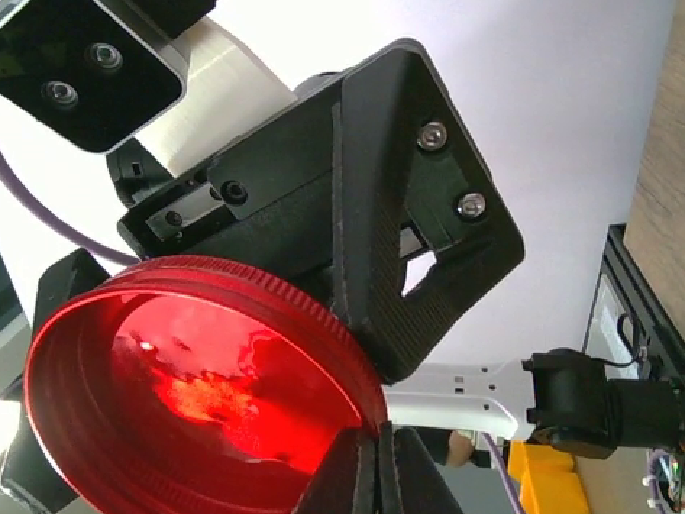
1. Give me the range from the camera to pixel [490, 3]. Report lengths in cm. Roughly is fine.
63 centimetres.
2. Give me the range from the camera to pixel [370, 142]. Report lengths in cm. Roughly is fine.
12 centimetres.
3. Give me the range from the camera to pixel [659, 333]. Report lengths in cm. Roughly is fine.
56 centimetres.
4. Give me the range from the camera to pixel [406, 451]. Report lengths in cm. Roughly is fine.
8 centimetres.
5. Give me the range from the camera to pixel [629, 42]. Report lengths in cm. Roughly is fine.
63 centimetres.
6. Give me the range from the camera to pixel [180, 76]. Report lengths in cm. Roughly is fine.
16 centimetres.
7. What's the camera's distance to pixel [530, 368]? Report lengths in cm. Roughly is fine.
51 centimetres.
